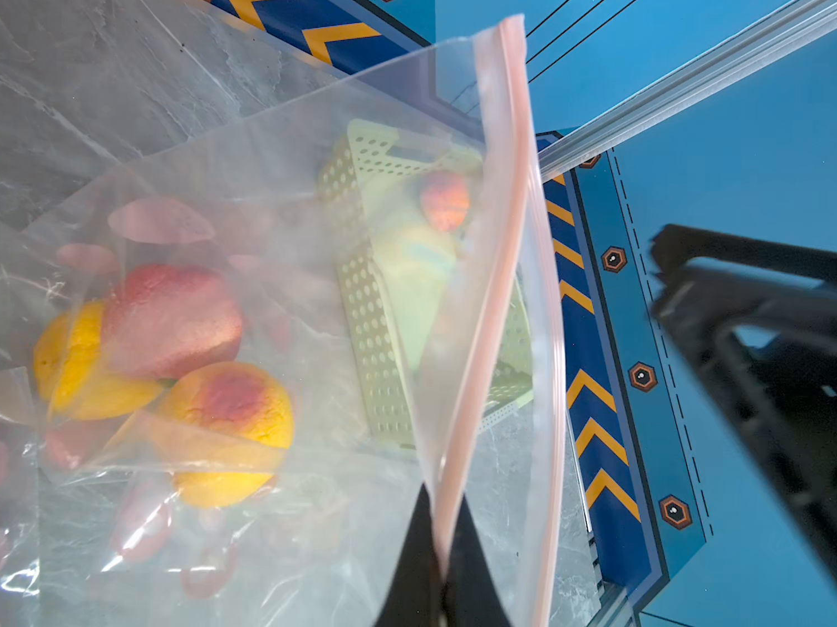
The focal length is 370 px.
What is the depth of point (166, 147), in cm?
30.9
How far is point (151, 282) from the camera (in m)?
0.259
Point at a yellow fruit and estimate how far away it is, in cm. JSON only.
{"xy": [86, 394], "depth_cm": 22.4}
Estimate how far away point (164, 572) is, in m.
0.247
